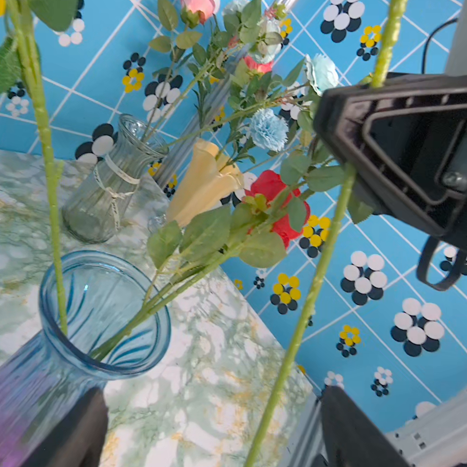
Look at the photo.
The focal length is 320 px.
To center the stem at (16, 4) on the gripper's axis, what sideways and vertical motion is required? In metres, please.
0.088 left, 0.104 up
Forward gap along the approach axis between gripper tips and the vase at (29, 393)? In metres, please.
0.101
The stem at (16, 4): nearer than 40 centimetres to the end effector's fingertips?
Yes.
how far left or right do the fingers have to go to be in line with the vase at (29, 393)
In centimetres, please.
13.5 left
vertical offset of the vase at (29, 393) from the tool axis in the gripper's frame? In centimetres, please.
13.2 down
